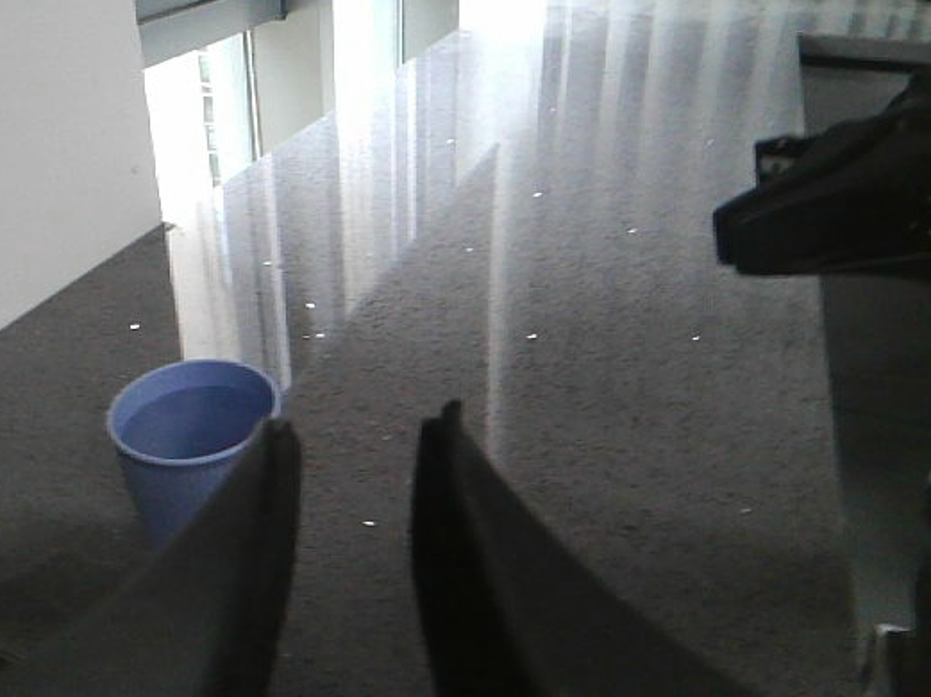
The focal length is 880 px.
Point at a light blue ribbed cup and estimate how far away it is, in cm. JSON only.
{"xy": [183, 424], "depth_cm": 46.2}
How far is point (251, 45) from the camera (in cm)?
176.3
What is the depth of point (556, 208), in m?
0.901
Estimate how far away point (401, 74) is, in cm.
140.4
